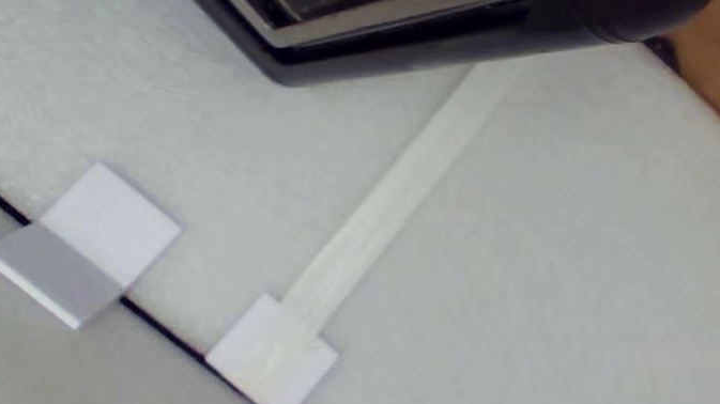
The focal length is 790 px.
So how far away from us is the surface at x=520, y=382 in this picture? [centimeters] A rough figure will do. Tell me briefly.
Estimated at 61cm.
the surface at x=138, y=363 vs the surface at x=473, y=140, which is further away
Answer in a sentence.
The surface at x=473, y=140 is the more distant one.
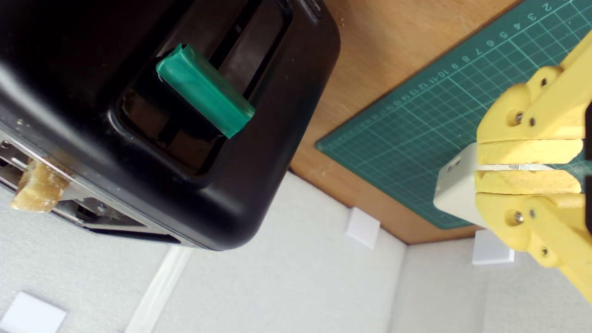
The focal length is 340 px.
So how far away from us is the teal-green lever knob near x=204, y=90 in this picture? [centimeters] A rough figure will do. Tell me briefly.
Estimated at 21cm.
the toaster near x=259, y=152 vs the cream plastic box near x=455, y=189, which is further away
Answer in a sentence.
The cream plastic box is the more distant one.
